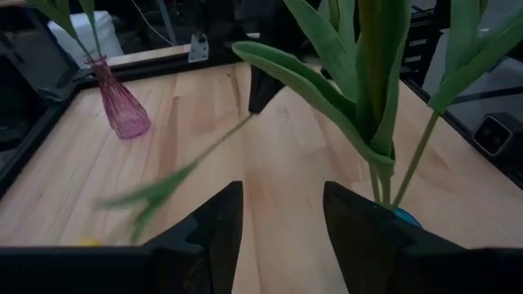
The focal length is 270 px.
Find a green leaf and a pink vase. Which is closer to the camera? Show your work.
Green leaf: pixel (466, 12), depth: about 15.0 cm
Pink vase: pixel (129, 122), depth: about 48.0 cm
Compare the depths: 15.0 < 48.0
Closer to the camera: green leaf
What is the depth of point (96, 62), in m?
0.414
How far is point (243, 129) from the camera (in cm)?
47.6
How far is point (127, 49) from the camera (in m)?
2.645
